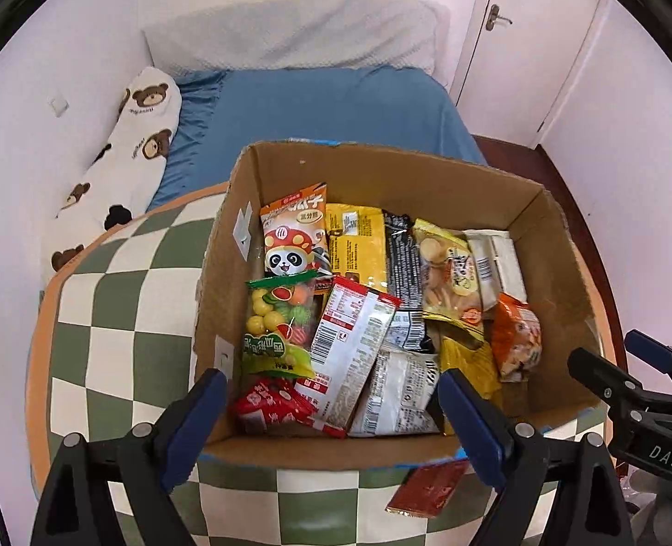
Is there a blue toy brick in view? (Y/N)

N

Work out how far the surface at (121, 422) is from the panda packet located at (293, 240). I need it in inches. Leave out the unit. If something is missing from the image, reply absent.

10.4

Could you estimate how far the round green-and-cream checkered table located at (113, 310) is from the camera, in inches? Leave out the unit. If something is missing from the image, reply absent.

9.5

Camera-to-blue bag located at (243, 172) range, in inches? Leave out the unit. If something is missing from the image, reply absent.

absent

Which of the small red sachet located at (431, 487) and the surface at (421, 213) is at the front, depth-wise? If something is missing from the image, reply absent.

small red sachet located at (431, 487)

